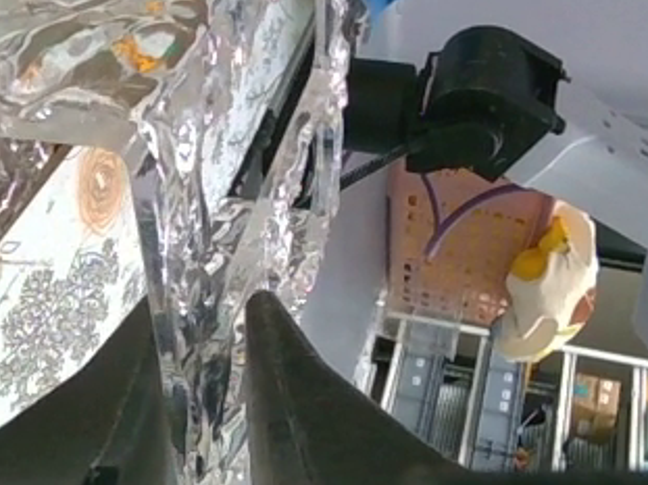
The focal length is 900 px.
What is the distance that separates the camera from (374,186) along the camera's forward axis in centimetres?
92.7

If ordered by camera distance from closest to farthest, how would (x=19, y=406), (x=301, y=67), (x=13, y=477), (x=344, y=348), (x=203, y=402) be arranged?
(x=13, y=477)
(x=203, y=402)
(x=301, y=67)
(x=19, y=406)
(x=344, y=348)

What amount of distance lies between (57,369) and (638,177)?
1.259 feet

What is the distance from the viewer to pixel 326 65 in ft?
0.56

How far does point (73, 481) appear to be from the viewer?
6.9 centimetres

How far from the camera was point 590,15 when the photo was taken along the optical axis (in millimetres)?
874

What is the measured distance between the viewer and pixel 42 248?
0.960 feet

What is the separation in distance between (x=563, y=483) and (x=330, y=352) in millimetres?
799

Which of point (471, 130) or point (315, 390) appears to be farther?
point (471, 130)

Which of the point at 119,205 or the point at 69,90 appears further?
the point at 119,205

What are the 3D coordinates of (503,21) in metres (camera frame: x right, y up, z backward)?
(0.174, 0.220, -0.898)

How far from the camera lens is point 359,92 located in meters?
0.57

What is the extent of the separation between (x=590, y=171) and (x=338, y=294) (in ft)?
1.05

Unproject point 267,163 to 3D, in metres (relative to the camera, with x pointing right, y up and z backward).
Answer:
(-0.009, 0.012, -0.139)

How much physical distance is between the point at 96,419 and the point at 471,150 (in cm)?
47.7

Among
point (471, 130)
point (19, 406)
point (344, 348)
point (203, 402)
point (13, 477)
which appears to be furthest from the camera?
point (344, 348)

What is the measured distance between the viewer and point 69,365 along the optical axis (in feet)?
1.07

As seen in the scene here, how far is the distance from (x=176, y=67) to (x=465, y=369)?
476.7 centimetres

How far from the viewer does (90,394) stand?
95 millimetres

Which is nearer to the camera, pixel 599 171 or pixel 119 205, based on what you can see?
pixel 119 205

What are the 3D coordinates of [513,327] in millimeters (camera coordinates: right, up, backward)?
(194, -87, -971)

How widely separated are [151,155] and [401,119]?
1.603ft

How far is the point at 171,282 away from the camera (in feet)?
0.33
